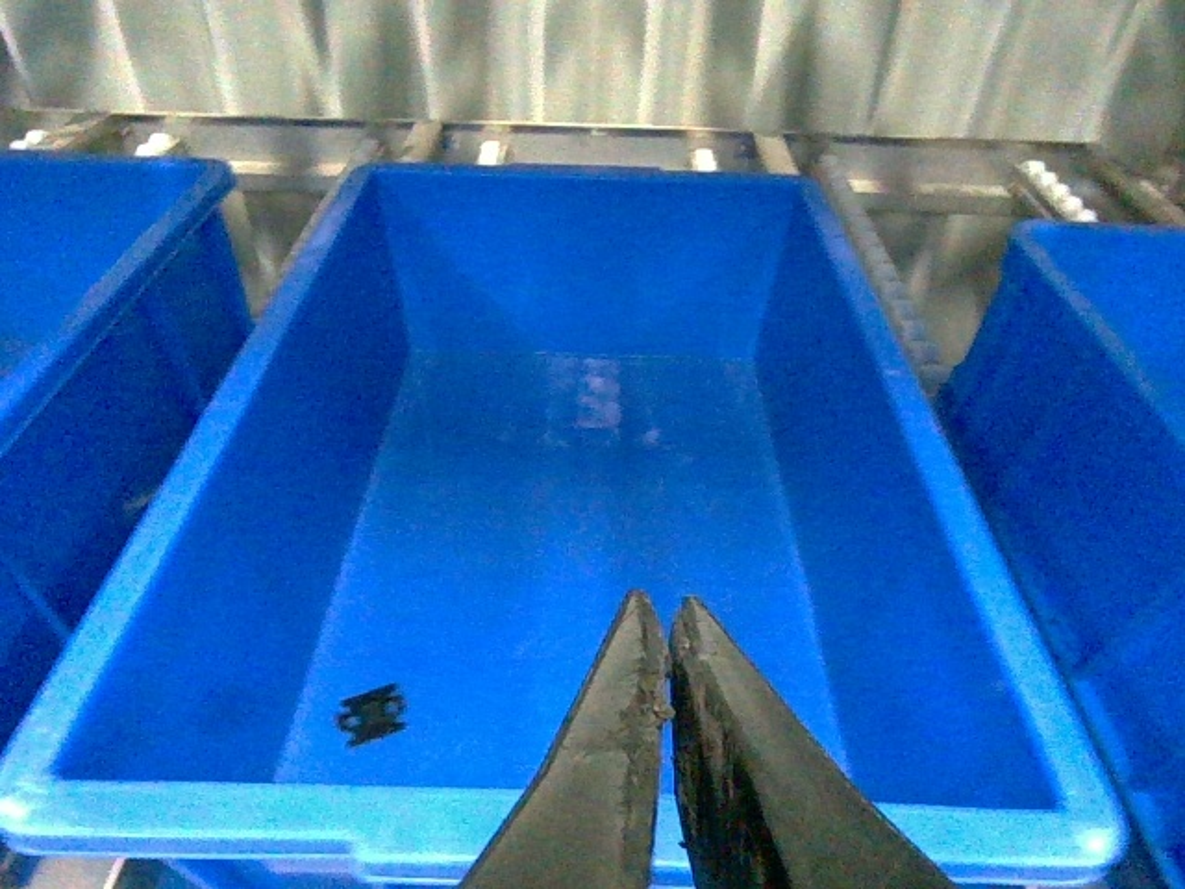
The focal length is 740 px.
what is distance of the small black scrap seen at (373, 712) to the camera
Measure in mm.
It's about 407 millimeters away.

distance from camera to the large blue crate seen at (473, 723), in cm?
Roughly 40.6 centimeters.

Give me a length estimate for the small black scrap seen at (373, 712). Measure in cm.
Around 3.8 centimeters long.

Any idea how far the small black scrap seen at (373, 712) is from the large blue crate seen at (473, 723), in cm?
I'd say 5.6 centimeters.

